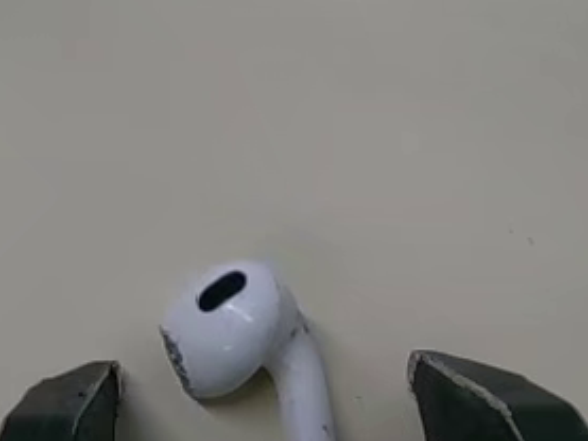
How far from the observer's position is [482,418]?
0.081 metres

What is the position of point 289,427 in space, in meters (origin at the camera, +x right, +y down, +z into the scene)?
(-0.001, 0.025, 0.097)

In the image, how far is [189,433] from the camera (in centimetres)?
9.8

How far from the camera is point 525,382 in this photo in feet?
0.282

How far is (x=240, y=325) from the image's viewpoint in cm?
9.7

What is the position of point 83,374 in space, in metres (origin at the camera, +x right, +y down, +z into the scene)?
(-0.025, 0.018, 0.095)

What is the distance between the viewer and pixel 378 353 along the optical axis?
0.353 ft

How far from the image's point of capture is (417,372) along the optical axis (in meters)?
0.104

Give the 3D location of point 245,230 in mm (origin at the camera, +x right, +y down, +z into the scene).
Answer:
(-7, 1, 113)

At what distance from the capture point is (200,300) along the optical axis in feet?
0.329

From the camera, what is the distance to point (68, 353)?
101mm

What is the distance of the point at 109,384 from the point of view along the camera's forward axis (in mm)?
94
